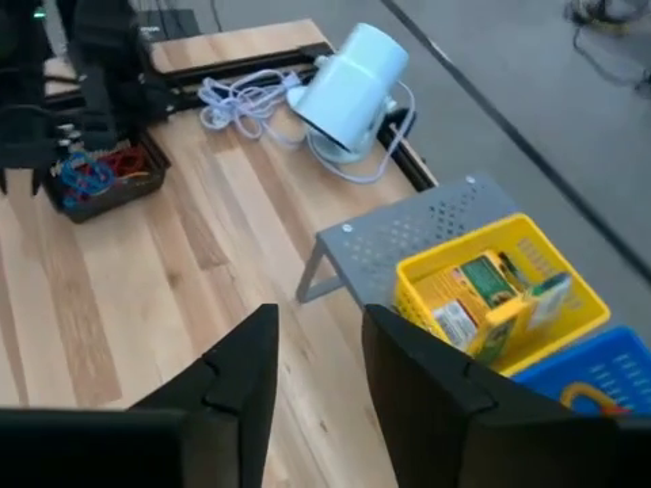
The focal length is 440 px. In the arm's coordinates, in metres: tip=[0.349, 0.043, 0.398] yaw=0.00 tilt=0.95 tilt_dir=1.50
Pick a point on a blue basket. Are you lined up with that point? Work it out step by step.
Blue basket: at (609, 361)
Going straight down, the gripper lands at: (251, 484)
Offset right in the image ~ 0.288 m
Offset up in the image ~ 0.078 m
Image right, in the arm's axes = (cos(yaw), sin(yaw)) = (cos(0.00), sin(0.00)) = (1.000, 0.000)
Image up, in the arm's axes = (-sin(yaw), cos(yaw)) = (0.000, 1.000)
Move = offset right * image right + offset up * image up = 0.288 * (1.000, 0.000) + 0.078 * (0.000, 1.000) = (0.288, 0.078) m
New position = tip + move = (0.349, 0.043) + (0.288, 0.078) = (0.637, 0.121) m
Distance to move = sqrt(0.288**2 + 0.078**2) = 0.298 m
Lined up (within 0.02 m)? 0.298 >= 0.02, so no
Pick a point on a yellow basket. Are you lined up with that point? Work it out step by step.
Yellow basket: at (513, 236)
Going straight down, the gripper lands at: (251, 484)
Offset right in the image ~ 0.231 m
Offset up in the image ~ 0.193 m
Image right, in the arm's axes = (cos(yaw), sin(yaw)) = (cos(0.00), sin(0.00)) = (1.000, 0.000)
Image up, in the arm's axes = (-sin(yaw), cos(yaw)) = (0.000, 1.000)
Move = offset right * image right + offset up * image up = 0.231 * (1.000, 0.000) + 0.193 * (0.000, 1.000) = (0.231, 0.193) m
New position = tip + move = (0.349, 0.043) + (0.231, 0.193) = (0.580, 0.236) m
Distance to move = sqrt(0.231**2 + 0.193**2) = 0.301 m
Lined up (within 0.02 m)? 0.301 >= 0.02, so no
